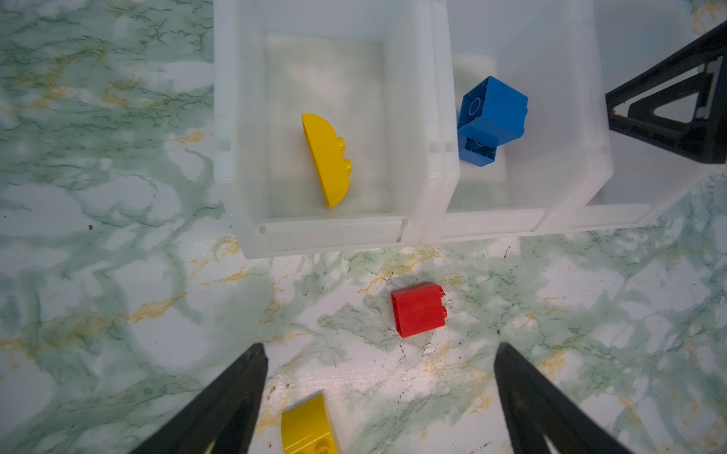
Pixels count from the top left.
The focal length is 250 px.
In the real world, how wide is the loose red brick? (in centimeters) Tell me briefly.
4.1 cm, roughly.
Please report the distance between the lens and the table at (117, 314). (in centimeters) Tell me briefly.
About 17.4 cm.
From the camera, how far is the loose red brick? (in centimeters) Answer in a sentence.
The depth is 20.7 cm.
